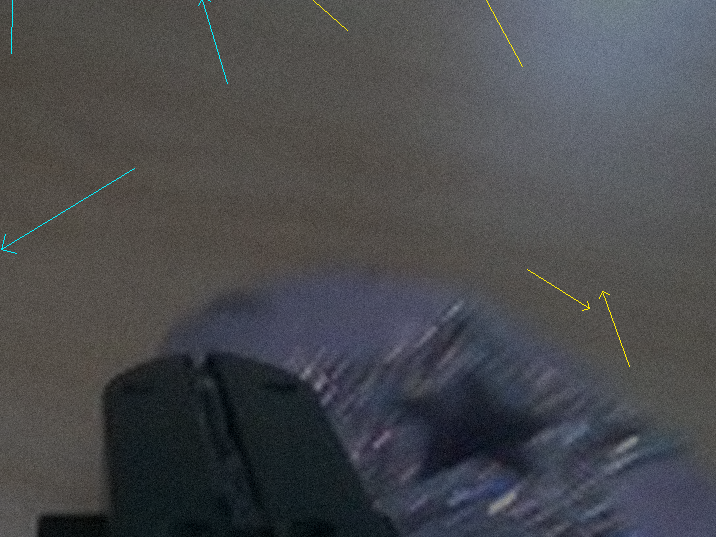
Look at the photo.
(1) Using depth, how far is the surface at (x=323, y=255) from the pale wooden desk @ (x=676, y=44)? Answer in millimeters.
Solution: The distance is about 103 mm.
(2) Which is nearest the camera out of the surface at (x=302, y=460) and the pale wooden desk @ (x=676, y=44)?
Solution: Should be the surface at (x=302, y=460).
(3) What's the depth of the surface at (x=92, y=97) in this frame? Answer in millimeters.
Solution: Around 235 mm.
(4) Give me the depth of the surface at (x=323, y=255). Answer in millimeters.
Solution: I'd estimate 215 mm.
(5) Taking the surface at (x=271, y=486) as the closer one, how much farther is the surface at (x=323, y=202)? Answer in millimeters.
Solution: by 137 mm
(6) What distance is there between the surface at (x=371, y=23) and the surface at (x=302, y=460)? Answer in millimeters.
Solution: It comes to 185 mm.
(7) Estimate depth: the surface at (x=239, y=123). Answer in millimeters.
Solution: About 236 mm from the camera.
